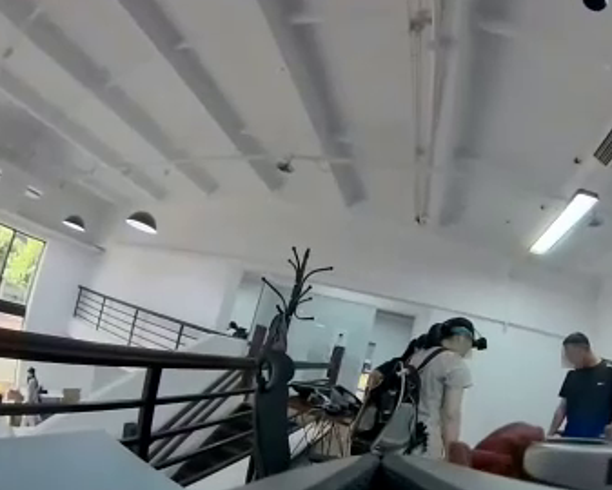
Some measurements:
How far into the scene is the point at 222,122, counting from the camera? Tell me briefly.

Roughly 3.96 m.

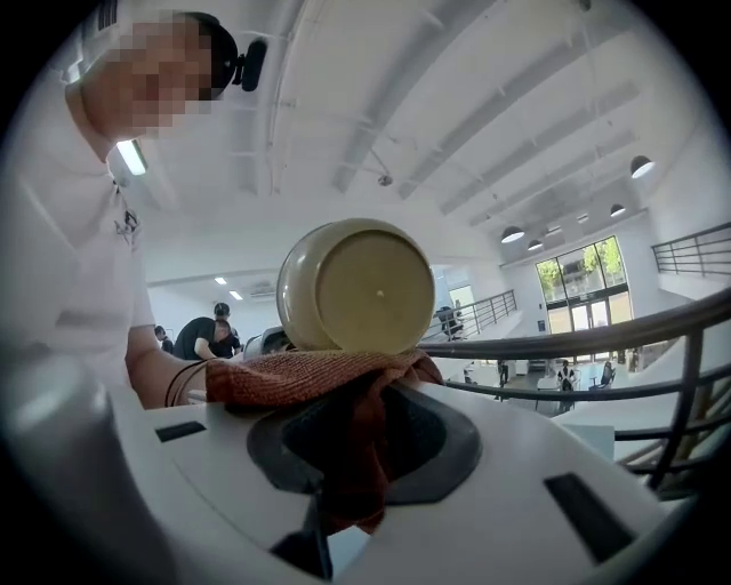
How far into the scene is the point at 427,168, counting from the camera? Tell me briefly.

Roughly 2.86 m.

